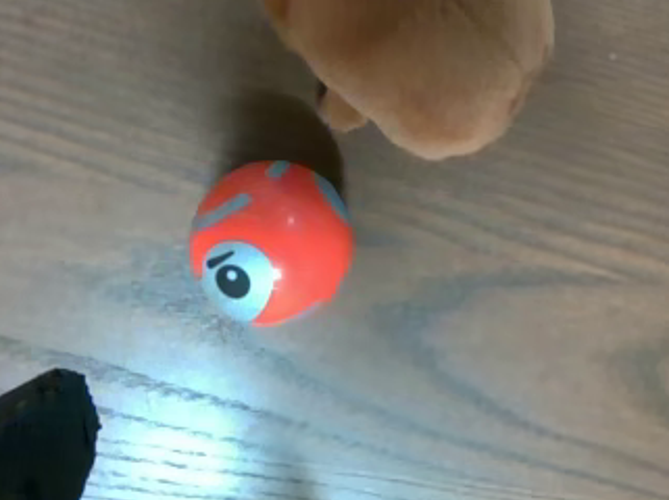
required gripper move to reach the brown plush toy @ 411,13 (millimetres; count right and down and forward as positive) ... [3, -22, 143]
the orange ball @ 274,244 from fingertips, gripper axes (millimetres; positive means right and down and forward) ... [-41, 47, 117]
